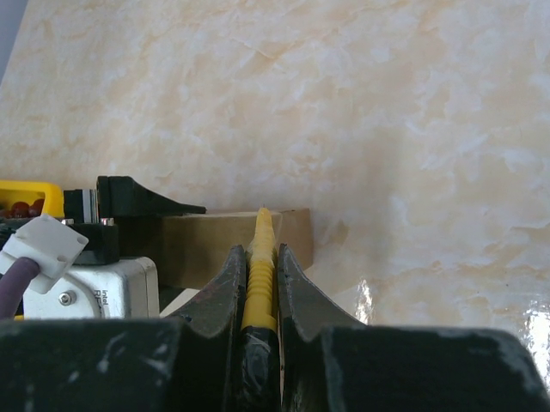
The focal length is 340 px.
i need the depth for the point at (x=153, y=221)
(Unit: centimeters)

approx. 24.1 cm

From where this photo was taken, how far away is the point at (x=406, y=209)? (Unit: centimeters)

approx. 26.8 cm

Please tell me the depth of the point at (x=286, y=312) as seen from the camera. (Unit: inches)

approx. 3.2 in

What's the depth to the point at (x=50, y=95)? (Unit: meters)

approx. 0.535 m

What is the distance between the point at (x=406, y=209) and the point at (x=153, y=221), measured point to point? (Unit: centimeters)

approx. 19.4 cm

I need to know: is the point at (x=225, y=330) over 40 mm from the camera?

yes

